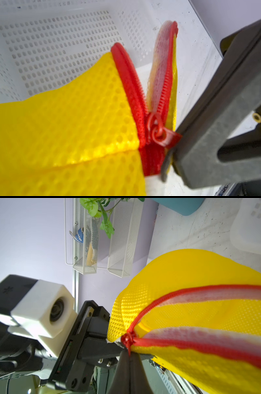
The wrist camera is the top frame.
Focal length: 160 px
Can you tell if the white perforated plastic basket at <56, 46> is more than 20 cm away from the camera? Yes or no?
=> Yes.
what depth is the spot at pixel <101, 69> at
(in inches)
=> 2.9 in.
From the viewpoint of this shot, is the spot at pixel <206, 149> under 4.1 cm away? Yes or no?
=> No.
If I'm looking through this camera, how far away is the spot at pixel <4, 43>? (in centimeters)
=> 36.0 cm.
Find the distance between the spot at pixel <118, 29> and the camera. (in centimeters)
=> 46.7 cm.
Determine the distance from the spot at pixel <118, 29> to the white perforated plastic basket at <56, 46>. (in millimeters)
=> 171 mm.
